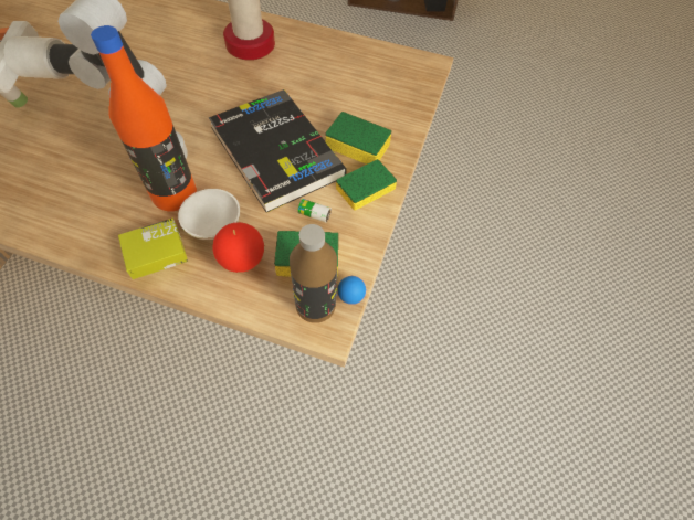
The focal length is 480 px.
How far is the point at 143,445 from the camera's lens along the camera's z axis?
4.715ft

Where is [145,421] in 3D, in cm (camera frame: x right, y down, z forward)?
(-61.3, 49.0, 147.2)

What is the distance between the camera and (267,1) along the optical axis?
8.494 feet

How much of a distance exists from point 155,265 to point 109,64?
28.6 centimetres

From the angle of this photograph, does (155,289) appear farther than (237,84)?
No

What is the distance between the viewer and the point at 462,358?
5.273 ft

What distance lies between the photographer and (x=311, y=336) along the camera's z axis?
70.5 centimetres

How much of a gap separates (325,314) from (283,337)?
70 mm

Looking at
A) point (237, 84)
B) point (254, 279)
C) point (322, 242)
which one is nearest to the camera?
point (322, 242)

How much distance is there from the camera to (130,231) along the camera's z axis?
2.473ft

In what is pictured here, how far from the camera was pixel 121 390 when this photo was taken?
59.74 inches

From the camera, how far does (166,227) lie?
2.490 feet

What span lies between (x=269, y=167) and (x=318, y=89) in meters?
0.24

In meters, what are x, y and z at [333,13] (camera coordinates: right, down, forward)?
(-0.073, -1.299, 2.553)

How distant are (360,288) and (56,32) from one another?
2.943ft

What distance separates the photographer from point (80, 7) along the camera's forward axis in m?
0.62

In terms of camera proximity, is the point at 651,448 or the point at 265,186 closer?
the point at 265,186
